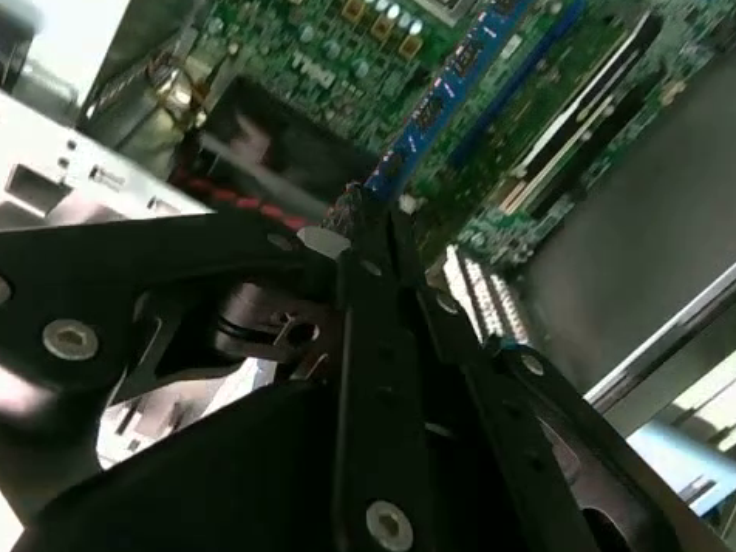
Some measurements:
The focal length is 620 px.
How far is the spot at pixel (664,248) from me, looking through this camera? 12 inches
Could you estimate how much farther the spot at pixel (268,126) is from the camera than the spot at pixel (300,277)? 7 inches
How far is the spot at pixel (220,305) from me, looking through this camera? 4 inches
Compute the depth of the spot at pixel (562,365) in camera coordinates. 13 inches
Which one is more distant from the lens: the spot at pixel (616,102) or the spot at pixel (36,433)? the spot at pixel (616,102)
